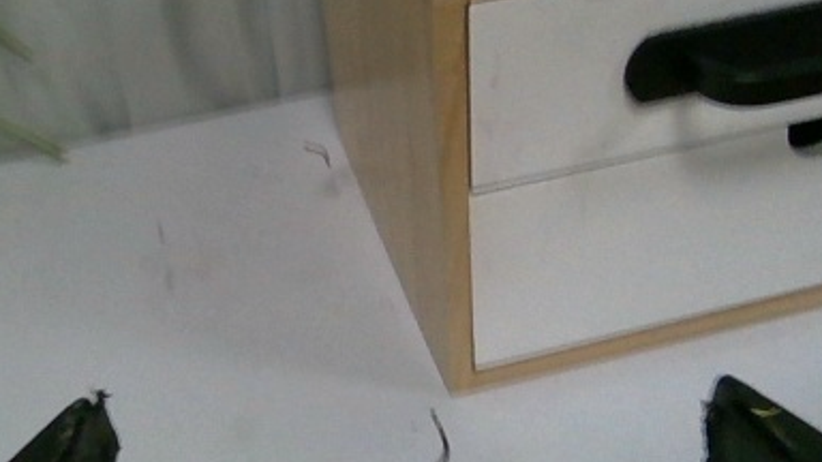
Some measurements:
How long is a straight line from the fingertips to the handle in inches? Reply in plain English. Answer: That's about 10.7 inches.
